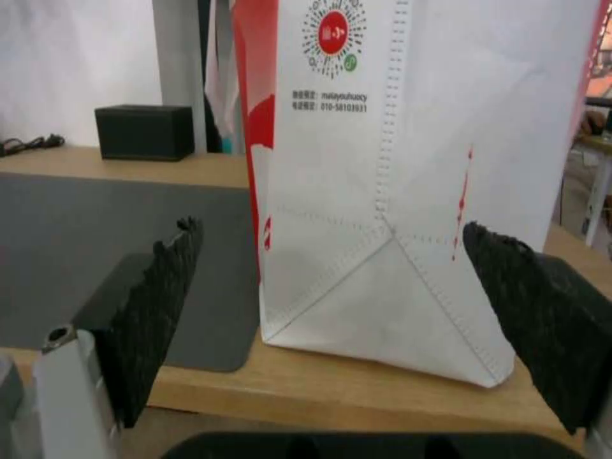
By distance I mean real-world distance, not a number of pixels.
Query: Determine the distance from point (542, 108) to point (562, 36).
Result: around 1.2 inches
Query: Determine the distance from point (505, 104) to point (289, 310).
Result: around 7.4 inches
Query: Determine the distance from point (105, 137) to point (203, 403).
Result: around 28.4 inches
